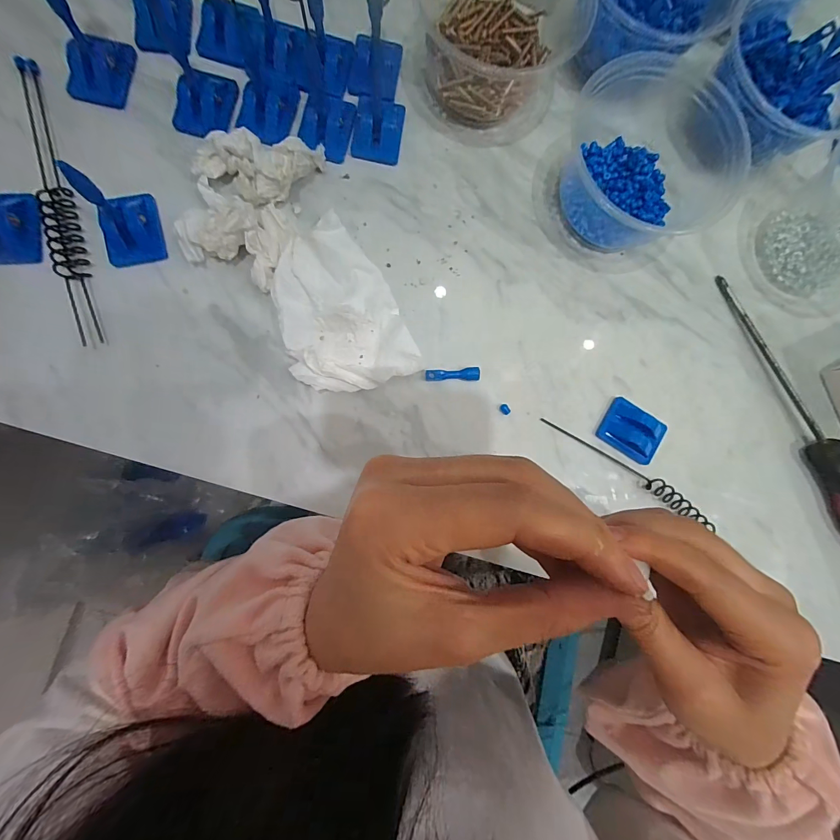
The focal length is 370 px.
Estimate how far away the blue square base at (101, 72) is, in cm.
23.5
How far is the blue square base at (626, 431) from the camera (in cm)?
27.0
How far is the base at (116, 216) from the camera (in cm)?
21.5
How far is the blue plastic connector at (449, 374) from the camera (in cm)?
25.8
